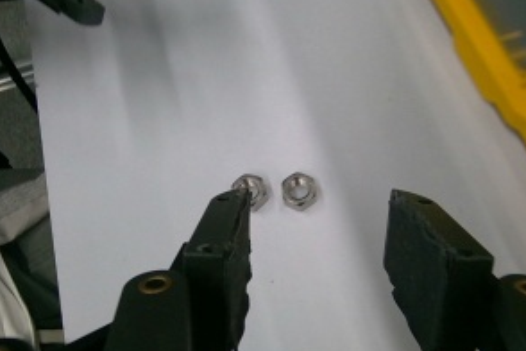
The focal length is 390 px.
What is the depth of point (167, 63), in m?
0.306
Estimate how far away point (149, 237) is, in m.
0.255
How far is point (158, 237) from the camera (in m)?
0.255
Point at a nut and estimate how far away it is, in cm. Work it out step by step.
Pixel: (301, 187)
Endpoints: (300, 172), (300, 210)
Span in pixels = 210 - 172 = 38 px
Real span ~ 2.4 cm
Depth = focal length * real span / span in pixels = 390 * 2.4 / 38 = 24.6 cm
